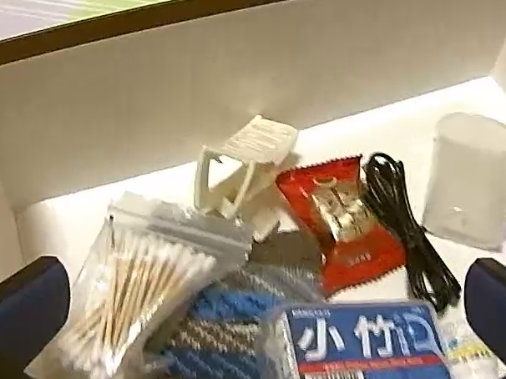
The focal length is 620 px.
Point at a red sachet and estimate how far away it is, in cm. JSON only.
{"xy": [323, 194], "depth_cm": 32.2}
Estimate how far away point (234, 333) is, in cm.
27.0
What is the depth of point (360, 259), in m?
0.31
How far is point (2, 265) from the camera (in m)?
0.22
